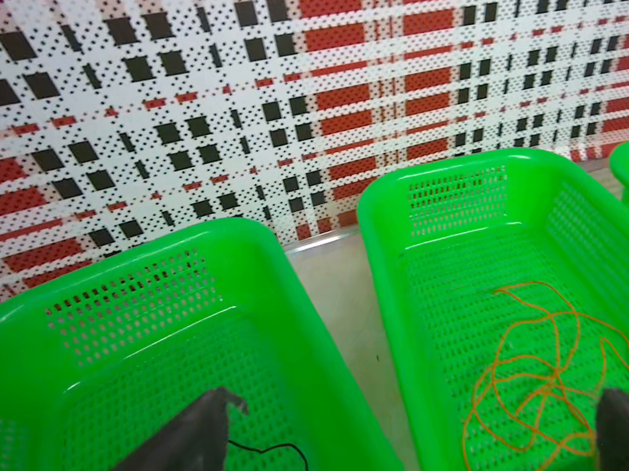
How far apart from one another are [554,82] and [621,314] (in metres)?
0.342

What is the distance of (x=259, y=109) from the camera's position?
0.460m

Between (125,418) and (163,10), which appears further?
(125,418)

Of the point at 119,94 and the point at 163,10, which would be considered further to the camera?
the point at 119,94

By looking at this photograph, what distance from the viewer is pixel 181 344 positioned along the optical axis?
0.455m

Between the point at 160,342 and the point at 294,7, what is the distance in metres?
0.358

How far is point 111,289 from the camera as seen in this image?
433mm

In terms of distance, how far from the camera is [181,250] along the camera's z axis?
0.438 metres

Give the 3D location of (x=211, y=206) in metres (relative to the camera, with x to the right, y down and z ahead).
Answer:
(-0.123, -0.038, 0.533)

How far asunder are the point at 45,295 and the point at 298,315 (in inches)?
9.31

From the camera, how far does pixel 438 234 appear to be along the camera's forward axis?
474mm

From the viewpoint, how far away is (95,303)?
17.05 inches

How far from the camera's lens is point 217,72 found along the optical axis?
42.8cm

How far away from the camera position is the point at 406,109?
0.492 m

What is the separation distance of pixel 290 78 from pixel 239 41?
0.205 feet

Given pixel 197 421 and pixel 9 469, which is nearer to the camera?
pixel 197 421

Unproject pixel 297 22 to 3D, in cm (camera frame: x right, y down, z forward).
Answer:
(-1.7, -21.4, 40.5)
